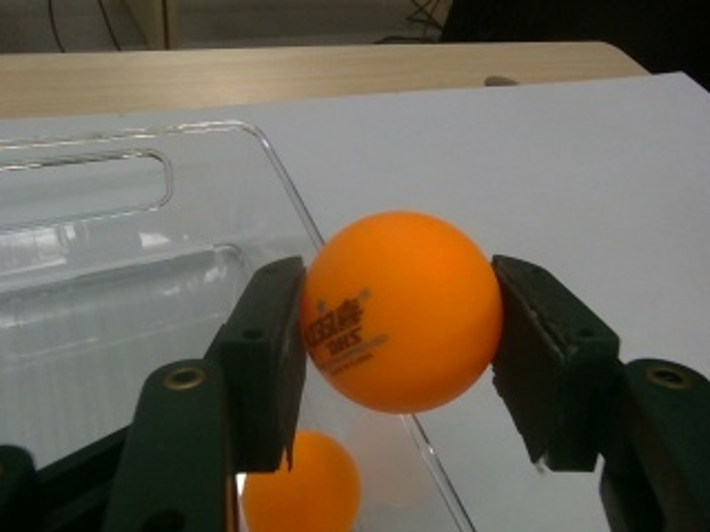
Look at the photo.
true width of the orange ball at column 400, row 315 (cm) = 3.5
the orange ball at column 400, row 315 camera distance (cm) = 7.4
